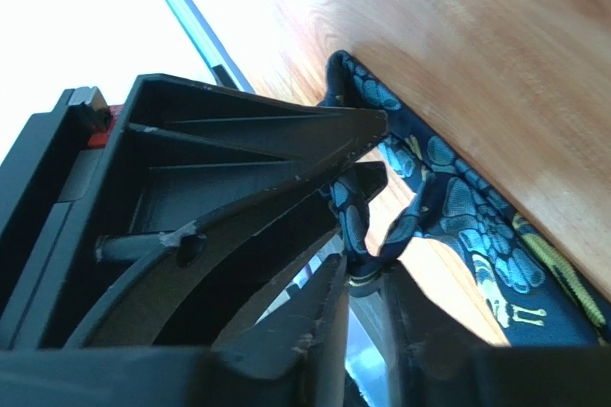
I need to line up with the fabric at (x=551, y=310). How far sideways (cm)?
Right: 5.3 centimeters.
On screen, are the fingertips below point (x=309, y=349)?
No.
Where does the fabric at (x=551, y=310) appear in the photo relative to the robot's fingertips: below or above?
Below.
